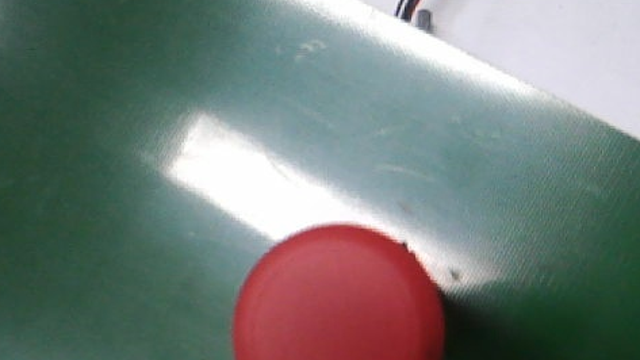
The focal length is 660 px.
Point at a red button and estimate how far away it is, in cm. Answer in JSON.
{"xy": [338, 320], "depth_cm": 11.6}
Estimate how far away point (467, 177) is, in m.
0.190
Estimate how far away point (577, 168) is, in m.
0.187
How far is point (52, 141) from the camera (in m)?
0.204
